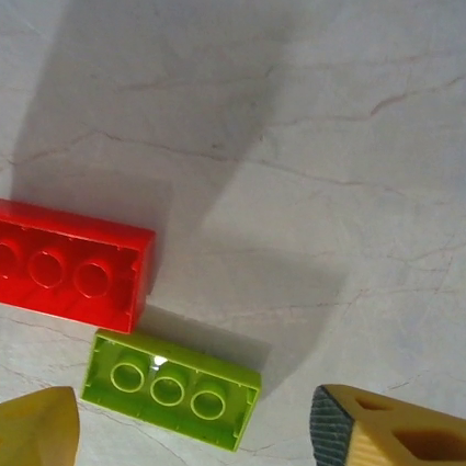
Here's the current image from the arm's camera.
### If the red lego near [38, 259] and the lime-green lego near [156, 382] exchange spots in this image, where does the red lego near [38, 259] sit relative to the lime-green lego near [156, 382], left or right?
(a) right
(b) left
(a) right

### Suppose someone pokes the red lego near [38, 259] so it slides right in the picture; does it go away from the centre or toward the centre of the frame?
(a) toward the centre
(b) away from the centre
(a) toward the centre

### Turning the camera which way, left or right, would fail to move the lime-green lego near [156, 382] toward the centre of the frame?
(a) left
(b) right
(b) right

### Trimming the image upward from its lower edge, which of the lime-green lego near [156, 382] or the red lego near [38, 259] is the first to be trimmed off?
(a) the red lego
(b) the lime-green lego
(b) the lime-green lego

